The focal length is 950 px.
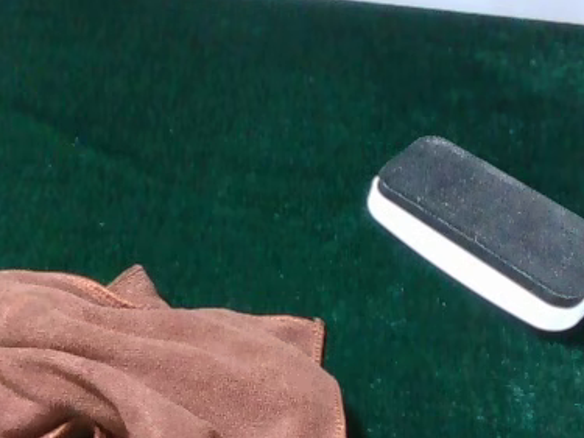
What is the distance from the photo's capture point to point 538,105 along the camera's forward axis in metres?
0.619

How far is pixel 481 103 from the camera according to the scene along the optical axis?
61.6cm

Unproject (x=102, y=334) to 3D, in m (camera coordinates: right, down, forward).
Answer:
(-0.083, 0.051, 0.413)

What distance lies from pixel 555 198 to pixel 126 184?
248 mm

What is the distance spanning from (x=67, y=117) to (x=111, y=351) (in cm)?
21.3

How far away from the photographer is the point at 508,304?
48.7cm

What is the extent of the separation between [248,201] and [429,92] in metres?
0.157

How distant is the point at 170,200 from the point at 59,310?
127 millimetres

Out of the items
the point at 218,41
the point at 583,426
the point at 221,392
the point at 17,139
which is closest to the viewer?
the point at 221,392

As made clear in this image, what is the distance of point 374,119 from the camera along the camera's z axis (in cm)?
59.6

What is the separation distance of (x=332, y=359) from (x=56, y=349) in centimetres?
13.5

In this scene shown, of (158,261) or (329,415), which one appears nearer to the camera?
(329,415)

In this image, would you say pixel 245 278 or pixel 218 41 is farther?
pixel 218 41

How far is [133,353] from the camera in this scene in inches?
16.03

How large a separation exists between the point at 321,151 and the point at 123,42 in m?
0.161

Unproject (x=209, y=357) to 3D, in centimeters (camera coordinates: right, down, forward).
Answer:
(-3.6, 6.1, 41.1)

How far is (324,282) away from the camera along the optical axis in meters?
0.499

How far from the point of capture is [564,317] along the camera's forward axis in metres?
0.472

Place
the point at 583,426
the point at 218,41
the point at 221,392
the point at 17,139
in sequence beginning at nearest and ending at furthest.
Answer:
1. the point at 221,392
2. the point at 583,426
3. the point at 17,139
4. the point at 218,41

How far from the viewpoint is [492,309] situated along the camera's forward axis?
0.496 meters

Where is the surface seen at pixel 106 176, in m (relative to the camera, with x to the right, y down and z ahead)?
(-0.106, -0.024, 0.542)

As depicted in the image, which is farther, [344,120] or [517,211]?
[344,120]

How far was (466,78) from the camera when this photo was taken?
63.3 centimetres
